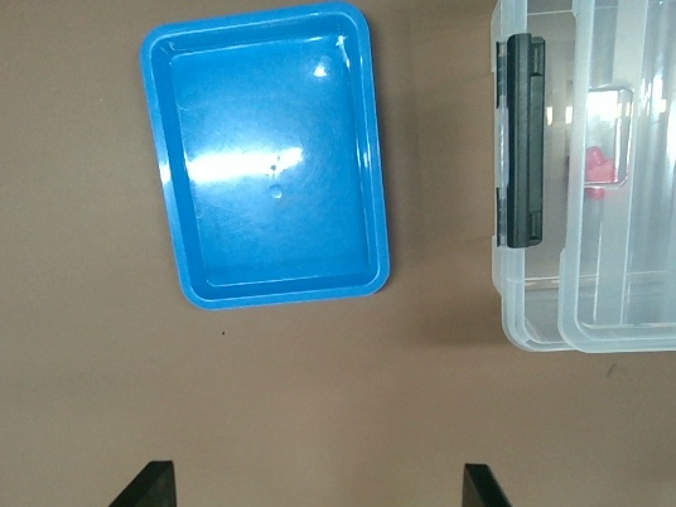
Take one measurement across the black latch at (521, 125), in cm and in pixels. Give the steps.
Real size ~ 17.7 cm
Edge pixels: (521, 34), (521, 247)
Size in the image = 247 - 34 = 213 px
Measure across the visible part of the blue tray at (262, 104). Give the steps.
Real size ~ 26.1 cm
Edge pixels: (161, 169), (378, 145)
Size in the image = sqrt((378 - 161)**2 + (169 - 145)**2) = 218 px
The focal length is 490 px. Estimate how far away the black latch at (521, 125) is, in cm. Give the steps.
Distance = focal length * real size / size in the image = 490 * 17.7 / 213 = 40.7 cm
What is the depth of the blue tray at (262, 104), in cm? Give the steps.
Distance = focal length * real size / size in the image = 490 * 26.1 / 218 = 58.7 cm
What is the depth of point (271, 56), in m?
0.573
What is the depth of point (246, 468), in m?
0.708
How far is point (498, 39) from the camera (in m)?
0.420
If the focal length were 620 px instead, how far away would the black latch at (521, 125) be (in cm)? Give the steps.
Distance = focal length * real size / size in the image = 620 * 17.7 / 213 = 51.5 cm
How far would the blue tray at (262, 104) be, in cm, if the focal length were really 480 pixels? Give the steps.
Distance = focal length * real size / size in the image = 480 * 26.1 / 218 = 57.5 cm
